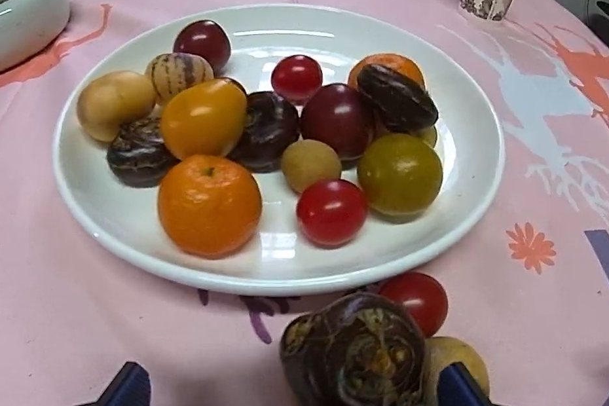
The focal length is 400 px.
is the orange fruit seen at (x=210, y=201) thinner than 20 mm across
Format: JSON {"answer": false}
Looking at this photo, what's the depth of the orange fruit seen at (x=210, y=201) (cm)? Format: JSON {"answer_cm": 15.6}
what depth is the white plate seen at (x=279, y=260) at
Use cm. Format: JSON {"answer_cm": 17.8}
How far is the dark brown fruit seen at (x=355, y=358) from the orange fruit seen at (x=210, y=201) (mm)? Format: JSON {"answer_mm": 85}
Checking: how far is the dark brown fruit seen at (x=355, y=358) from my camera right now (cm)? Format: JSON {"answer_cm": 11.0}
